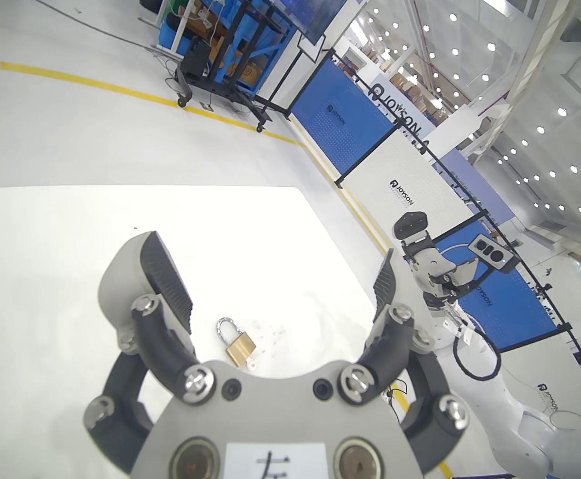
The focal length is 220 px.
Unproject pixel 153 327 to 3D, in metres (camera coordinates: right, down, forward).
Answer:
(-0.044, 0.030, 0.073)

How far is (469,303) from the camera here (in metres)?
2.475

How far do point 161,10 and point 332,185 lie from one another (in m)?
3.108

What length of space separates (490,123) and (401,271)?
253.70 inches

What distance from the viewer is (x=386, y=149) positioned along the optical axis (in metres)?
2.792

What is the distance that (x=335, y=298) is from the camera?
0.601 meters

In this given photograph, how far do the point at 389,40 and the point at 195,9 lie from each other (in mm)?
4530

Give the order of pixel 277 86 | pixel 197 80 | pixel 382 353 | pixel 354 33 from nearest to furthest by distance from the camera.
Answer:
pixel 382 353 < pixel 197 80 < pixel 277 86 < pixel 354 33

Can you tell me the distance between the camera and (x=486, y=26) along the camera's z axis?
309.2 cm

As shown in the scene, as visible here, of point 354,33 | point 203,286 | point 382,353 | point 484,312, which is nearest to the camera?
point 382,353

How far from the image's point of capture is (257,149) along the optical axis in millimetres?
2284

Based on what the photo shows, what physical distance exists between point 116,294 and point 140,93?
220.8 centimetres

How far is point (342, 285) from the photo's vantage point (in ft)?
2.167

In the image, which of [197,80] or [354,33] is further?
[354,33]

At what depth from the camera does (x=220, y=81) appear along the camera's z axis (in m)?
2.333

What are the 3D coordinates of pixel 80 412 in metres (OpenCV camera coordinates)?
(-0.214, 0.183, 0.206)

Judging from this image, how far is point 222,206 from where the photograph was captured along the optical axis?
504 mm

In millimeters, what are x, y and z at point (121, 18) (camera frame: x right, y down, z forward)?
(-1751, -2419, 2090)

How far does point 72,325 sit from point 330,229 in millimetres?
2282

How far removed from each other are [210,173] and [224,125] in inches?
31.75

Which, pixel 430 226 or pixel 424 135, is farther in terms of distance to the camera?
pixel 424 135

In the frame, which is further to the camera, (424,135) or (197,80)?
(424,135)

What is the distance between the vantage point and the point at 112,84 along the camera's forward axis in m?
1.488
